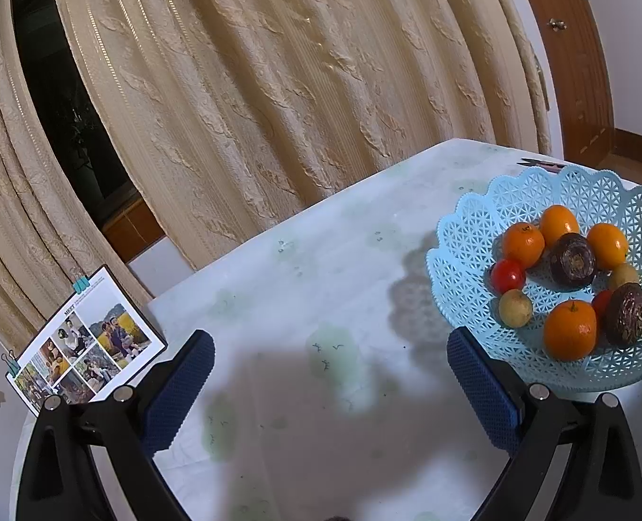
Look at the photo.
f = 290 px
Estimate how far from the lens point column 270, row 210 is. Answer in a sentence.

Measured from the camera, point column 270, row 210 is 590 mm away.

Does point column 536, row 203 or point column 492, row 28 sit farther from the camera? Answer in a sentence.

Given point column 536, row 203 and point column 492, row 28, the farther one from the lens is point column 492, row 28.

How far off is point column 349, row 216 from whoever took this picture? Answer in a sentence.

The distance between the camera and point column 349, row 216 comes out to 408 mm.

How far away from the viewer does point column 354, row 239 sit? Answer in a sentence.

From the viewpoint of this photo, point column 354, row 239 is 354 mm away.

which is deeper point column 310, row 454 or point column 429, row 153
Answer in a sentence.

When point column 310, row 454 and point column 429, row 153 are compared by camera distance, the farther is point column 429, row 153.

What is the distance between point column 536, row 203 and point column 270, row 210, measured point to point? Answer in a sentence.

The distance of point column 536, row 203 from point column 270, row 210 is about 487 mm.

